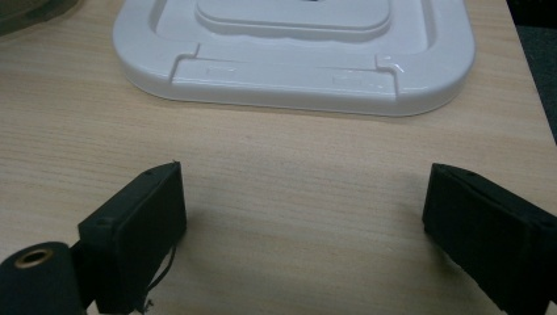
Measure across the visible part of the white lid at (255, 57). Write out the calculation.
Physical size ≈ 15.5 cm
Edge pixels: (120, 57), (473, 57)
Size in pixels = 473 − 120 = 353 px
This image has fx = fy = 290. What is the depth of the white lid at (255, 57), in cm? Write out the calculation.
Distance = focal length × physical size / size in pixels = 290 × 15.5 / 353 = 12.7 cm
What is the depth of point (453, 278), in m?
0.094
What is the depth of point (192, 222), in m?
0.104
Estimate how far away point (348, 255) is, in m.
0.098
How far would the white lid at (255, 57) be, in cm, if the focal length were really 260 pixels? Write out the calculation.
Distance = focal length × physical size / size in pixels = 260 × 15.5 / 353 = 11.4 cm
